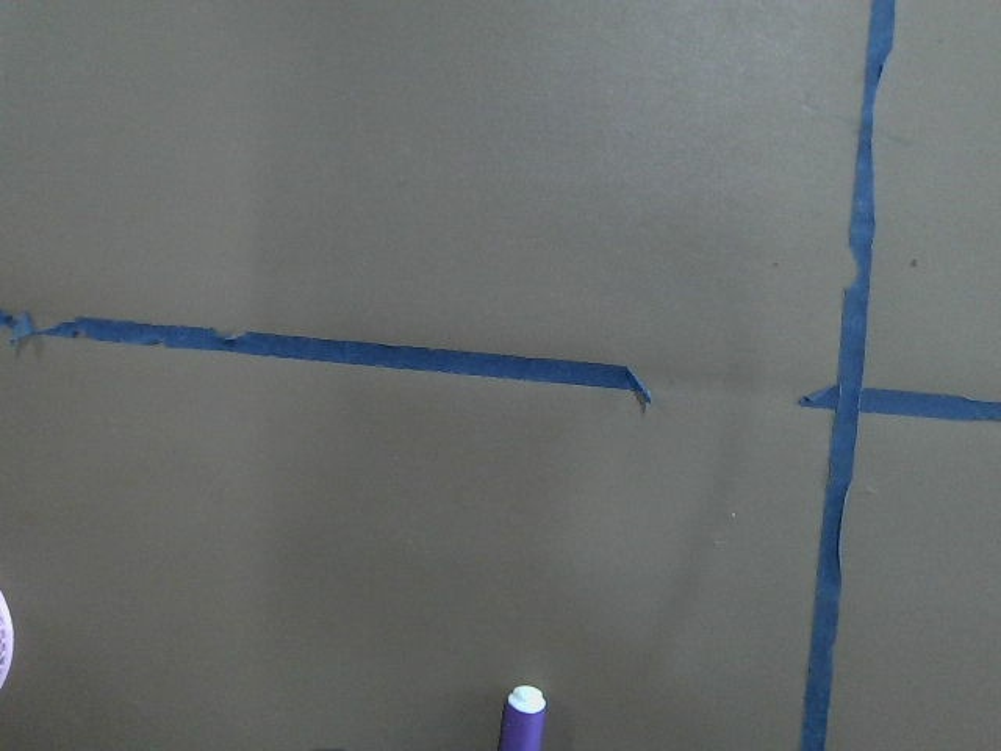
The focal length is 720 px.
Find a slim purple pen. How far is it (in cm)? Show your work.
Position in the image: (523, 723)
Edges: (502, 716), (544, 721)
Size in pixels = √((544 - 502)² + (721 - 716)²) = 42 px
Physical size ≈ 1.7 cm
Depth = focal length · physical size / size in pixels = 720 · 1.7 / 42 = 29.1 cm
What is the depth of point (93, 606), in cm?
32.6
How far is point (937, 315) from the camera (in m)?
0.298
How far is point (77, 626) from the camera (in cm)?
32.6
